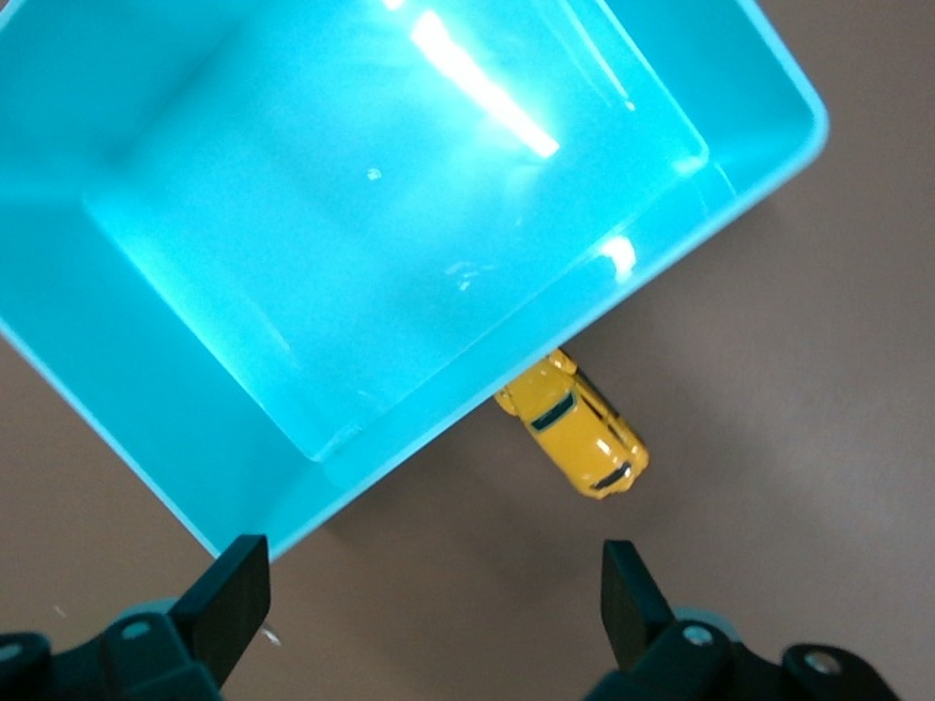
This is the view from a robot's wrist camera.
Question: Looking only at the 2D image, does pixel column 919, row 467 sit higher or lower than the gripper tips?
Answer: higher

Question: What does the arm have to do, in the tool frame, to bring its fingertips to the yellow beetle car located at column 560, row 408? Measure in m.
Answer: right by 0.058 meters, up by 0.021 meters and forward by 0.149 meters

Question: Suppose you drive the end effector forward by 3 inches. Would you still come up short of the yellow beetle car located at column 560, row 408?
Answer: yes

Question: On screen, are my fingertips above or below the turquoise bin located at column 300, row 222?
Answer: below

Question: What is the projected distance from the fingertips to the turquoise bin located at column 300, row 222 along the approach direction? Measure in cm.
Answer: 17.6 centimeters

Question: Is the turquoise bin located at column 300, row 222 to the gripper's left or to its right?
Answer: left

